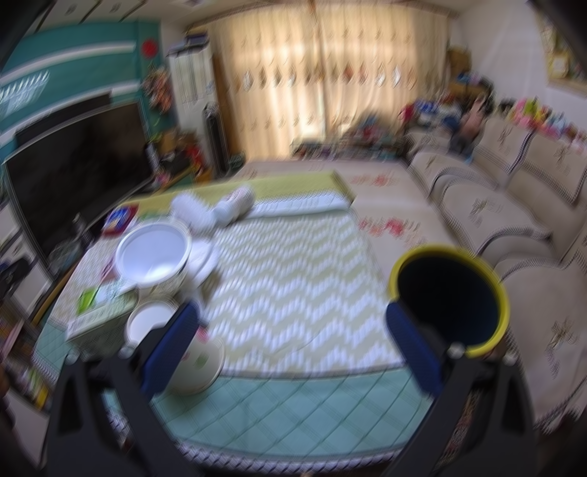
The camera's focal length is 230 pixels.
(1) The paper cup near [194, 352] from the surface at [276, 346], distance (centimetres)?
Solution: 8.5
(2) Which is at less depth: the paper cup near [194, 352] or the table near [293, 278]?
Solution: paper cup
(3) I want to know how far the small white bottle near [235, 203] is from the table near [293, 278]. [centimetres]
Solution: 19.2
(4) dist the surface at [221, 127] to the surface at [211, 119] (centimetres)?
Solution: 26.8
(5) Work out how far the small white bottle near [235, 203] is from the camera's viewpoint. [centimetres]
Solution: 40.0
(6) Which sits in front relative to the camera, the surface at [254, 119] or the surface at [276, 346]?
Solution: surface at [276, 346]
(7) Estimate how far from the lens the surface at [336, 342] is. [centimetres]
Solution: 21.0
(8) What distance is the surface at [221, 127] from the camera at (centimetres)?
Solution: 237.3
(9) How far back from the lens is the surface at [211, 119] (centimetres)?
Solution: 211.0
